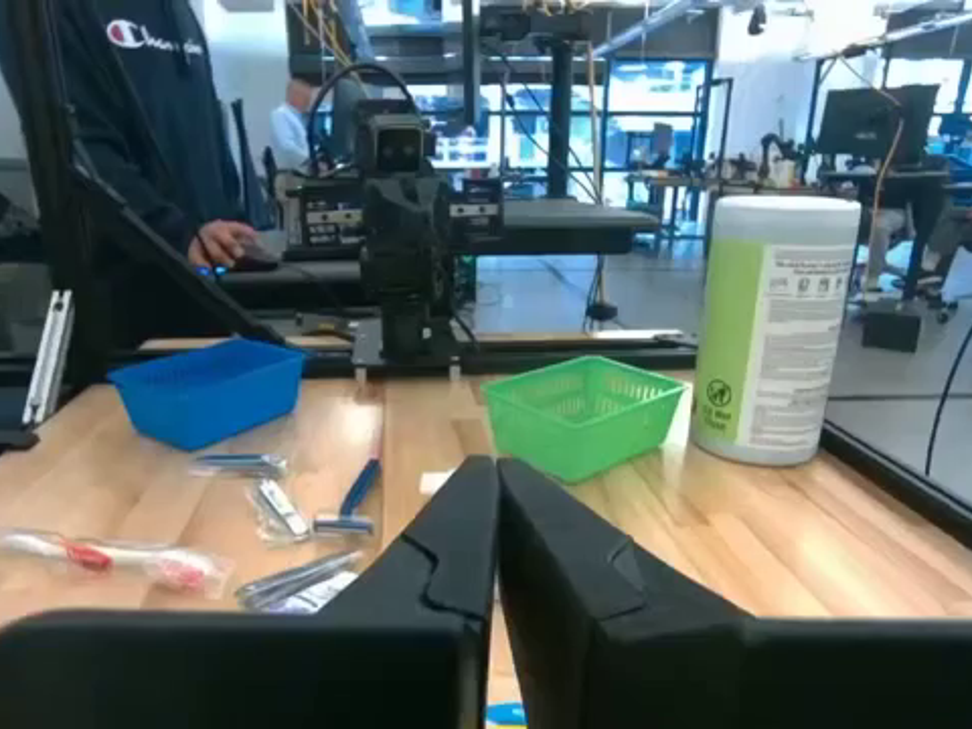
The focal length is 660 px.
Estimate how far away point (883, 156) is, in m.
3.808
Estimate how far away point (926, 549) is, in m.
0.428
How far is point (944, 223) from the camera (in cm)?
375.2
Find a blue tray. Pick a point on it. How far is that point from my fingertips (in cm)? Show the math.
Where the fingertips would meet: pixel (505, 480), depth ≈ 10.9 cm
Blue tray: pixel (201, 393), depth ≈ 54.7 cm
Ahead = object depth - fingertip depth = 54.7 - 10.9 = 43.8 cm
Right of the fingertips ≈ -21.0 cm
Down from the fingertips ≈ 0.3 cm
Straight-line distance = sqrt(ahead^2 + right^2 + down^2) = sqrt(43.8^2 + (-21.0)^2 + 0.3^2) = 48.6 cm
